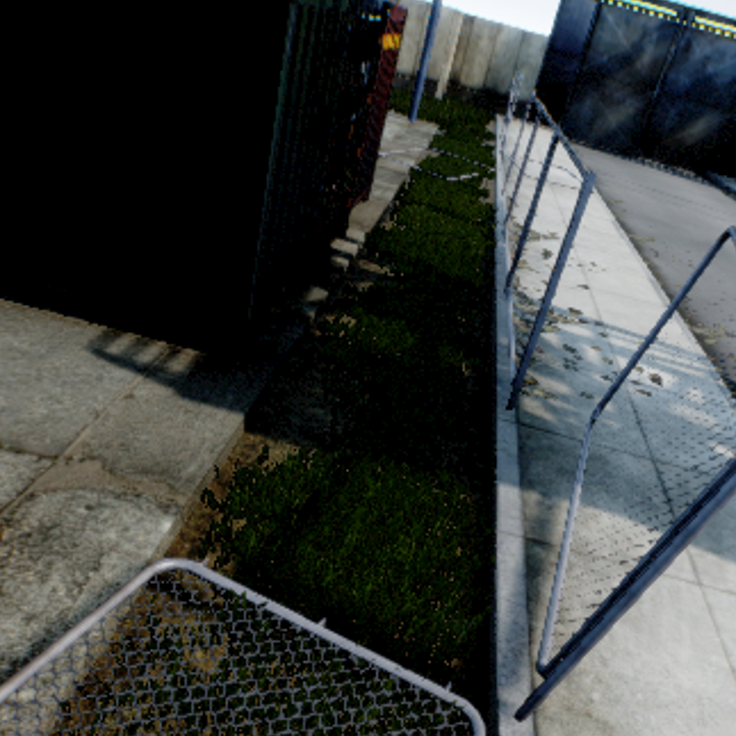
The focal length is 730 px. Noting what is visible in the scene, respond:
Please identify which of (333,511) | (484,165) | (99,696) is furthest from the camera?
(484,165)

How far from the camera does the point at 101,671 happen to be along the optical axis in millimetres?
3580

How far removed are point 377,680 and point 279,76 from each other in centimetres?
437

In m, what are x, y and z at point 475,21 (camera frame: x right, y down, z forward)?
(5.05, -15.65, 36.23)

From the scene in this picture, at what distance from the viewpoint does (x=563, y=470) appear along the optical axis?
6.18 meters

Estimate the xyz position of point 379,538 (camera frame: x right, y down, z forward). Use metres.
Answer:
(0.08, 1.18, 4.81)

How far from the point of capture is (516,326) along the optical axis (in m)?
9.00

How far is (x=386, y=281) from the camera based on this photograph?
34.1 feet

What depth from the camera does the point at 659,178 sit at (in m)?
30.7

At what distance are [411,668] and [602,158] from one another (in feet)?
105

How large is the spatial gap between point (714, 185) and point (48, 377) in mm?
34005

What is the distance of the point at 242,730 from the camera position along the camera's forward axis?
132 inches

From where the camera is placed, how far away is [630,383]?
840 cm

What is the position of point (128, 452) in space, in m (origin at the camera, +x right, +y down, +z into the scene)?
(-1.65, 0.62, 5.07)

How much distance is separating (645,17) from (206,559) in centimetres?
3774

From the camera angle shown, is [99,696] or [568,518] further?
[568,518]

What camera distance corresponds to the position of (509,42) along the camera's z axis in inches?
1428

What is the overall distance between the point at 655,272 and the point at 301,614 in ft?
42.6

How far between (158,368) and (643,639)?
434 cm

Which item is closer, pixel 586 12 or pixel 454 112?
pixel 454 112

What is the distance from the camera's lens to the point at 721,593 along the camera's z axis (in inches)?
197

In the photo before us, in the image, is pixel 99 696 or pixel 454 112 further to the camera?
pixel 454 112

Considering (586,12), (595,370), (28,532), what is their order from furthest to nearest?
(586,12) > (595,370) > (28,532)
